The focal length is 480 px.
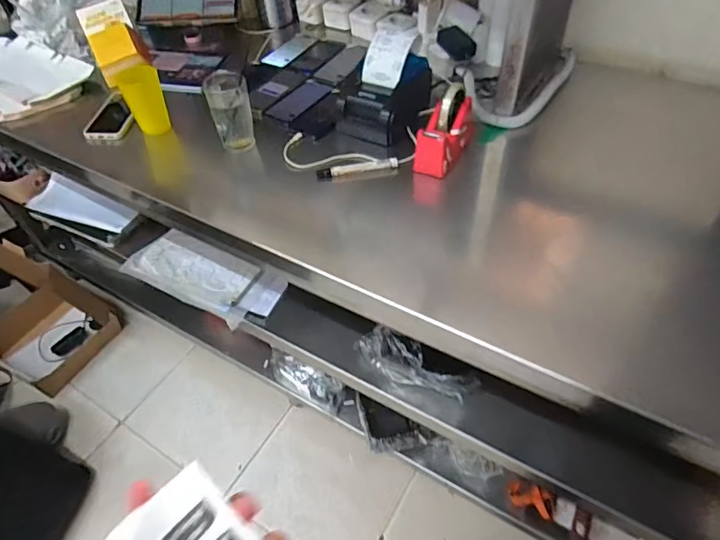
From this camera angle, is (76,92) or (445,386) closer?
(445,386)

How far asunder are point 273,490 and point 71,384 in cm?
69.5

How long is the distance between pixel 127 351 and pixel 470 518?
108.6 centimetres

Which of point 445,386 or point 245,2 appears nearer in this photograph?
point 445,386

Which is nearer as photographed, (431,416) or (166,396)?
(431,416)

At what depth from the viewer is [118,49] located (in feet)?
3.475

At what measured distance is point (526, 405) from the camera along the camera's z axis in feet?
2.865

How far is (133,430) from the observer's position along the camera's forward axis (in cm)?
132.5

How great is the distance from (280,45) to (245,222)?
491 mm

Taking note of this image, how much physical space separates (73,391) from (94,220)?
1.781 feet

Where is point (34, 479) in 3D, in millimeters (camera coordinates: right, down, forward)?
(-808, 521, 1197)

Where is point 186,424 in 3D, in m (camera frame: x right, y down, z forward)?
(-0.485, 0.433, 1.345)

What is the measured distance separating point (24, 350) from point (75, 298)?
0.730 feet

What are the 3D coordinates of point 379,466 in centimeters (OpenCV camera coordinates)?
(4.9, 50.7, 124.3)

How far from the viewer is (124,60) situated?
1.069 metres

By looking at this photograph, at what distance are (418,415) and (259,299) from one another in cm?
41.7

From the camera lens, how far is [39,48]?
45.91 inches

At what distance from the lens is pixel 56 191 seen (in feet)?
4.094

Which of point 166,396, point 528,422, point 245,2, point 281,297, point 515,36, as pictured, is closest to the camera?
point 515,36

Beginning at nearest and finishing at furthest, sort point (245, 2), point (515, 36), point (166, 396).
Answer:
point (515, 36) < point (245, 2) < point (166, 396)

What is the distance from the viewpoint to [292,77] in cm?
104.9

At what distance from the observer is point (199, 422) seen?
1.349 meters

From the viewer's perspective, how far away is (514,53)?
0.815 m
